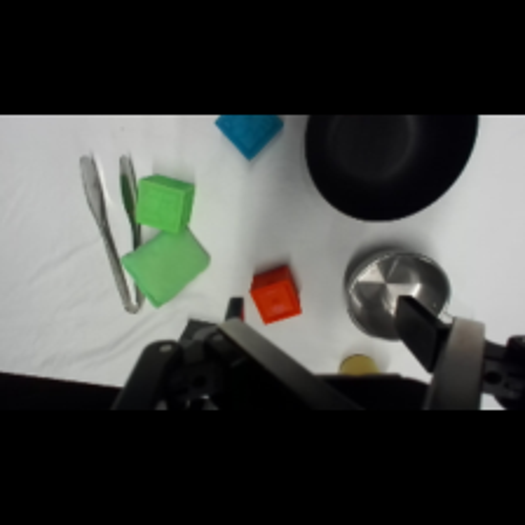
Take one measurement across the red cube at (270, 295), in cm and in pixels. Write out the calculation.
True span ≈ 6.2 cm
Edge pixels: (253, 301), (295, 287)
Apparent span = √((295 - 253)² + (301 - 287)²) = 44 px
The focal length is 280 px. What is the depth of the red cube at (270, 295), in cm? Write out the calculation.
Depth = focal length · true span / apparent span = 280 · 6.2 / 44 = 39.5 cm
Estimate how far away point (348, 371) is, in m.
0.46
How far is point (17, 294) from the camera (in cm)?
47.1
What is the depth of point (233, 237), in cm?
41.6
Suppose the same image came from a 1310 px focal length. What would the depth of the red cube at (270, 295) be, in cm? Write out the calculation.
Depth = focal length · true span / apparent span = 1310 · 6.2 / 44 = 184.6 cm
